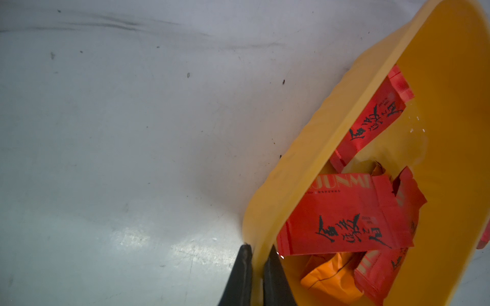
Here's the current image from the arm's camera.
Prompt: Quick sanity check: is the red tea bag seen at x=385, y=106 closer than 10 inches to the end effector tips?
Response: Yes.

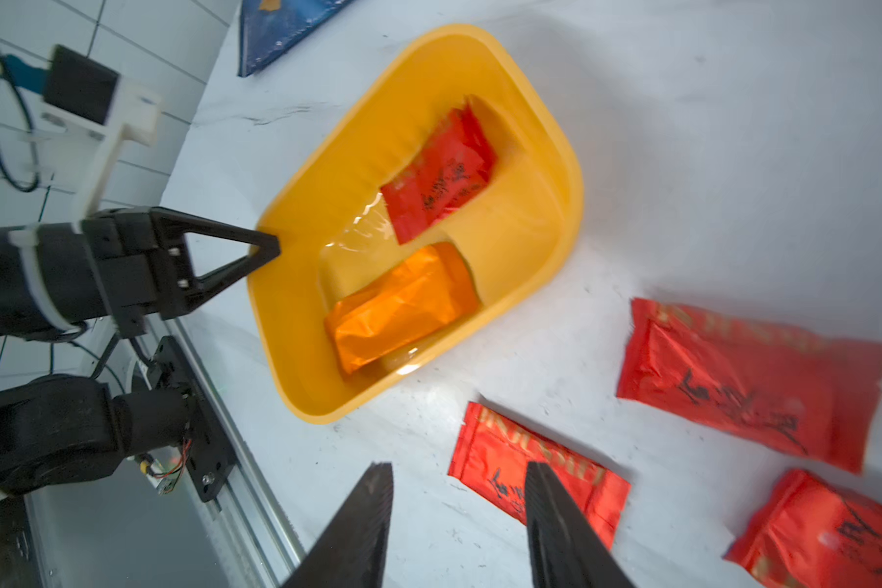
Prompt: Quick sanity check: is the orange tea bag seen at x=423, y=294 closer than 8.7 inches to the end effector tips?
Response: Yes.

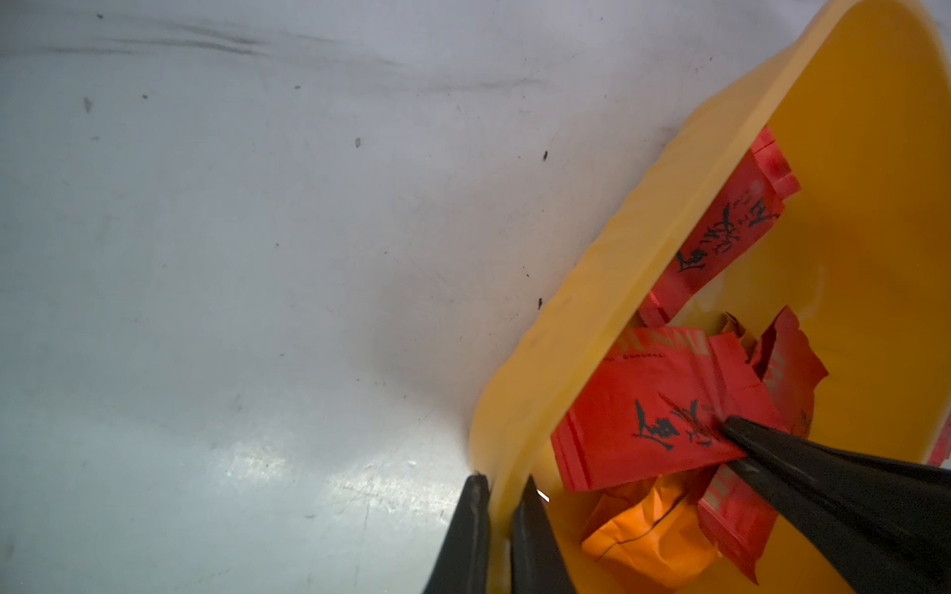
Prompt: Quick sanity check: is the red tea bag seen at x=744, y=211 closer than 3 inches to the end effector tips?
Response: No.

